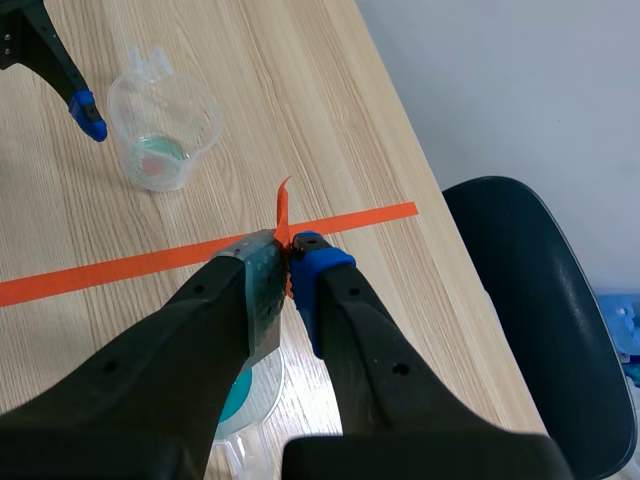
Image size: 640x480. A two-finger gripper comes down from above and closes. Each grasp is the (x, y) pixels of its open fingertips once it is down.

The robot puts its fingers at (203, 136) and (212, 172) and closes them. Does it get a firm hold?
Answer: No

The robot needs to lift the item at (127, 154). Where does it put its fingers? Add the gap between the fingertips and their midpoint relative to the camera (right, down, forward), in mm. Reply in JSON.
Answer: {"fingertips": [[99, 95], [137, 112]], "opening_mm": 33, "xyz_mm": [-186, -120, 347]}

